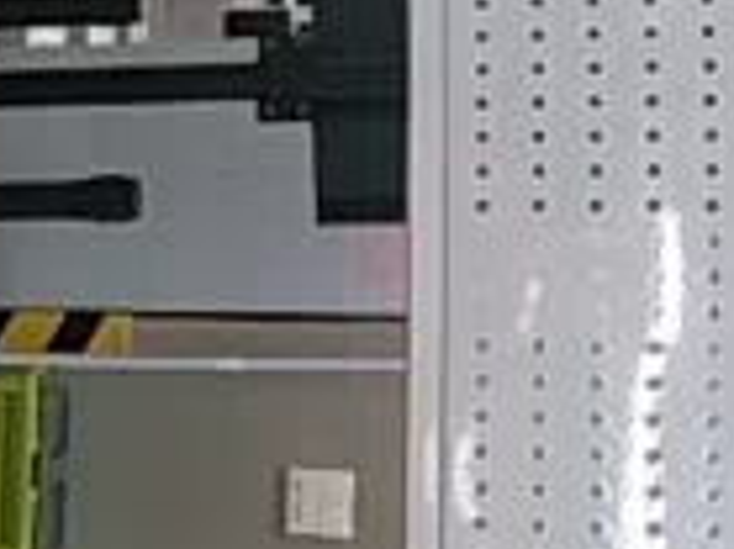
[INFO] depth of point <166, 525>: 2.17 m
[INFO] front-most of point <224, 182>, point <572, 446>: Point <572, 446>
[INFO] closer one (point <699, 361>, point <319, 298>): Point <699, 361>
